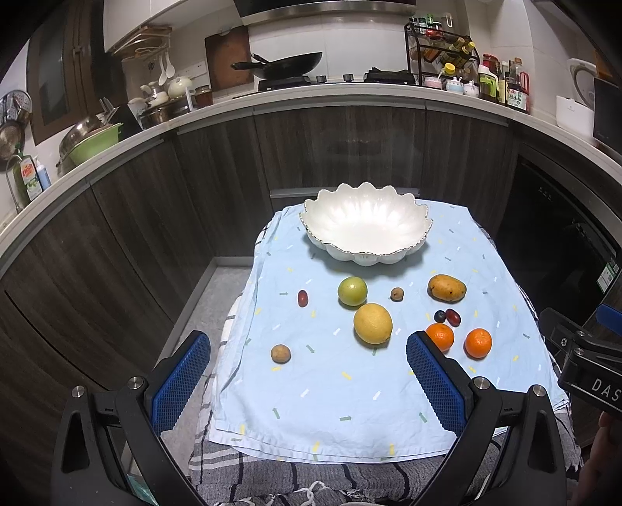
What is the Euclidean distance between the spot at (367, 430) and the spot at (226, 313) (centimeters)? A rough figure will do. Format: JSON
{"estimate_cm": 91}

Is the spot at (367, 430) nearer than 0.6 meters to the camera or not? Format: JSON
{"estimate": true}

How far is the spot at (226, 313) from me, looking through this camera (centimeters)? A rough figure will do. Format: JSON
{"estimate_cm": 103}

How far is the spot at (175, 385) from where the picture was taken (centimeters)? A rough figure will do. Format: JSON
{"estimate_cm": 7}

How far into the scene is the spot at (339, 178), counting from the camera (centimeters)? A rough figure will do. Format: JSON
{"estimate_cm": 83}

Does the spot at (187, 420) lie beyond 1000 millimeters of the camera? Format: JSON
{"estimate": false}

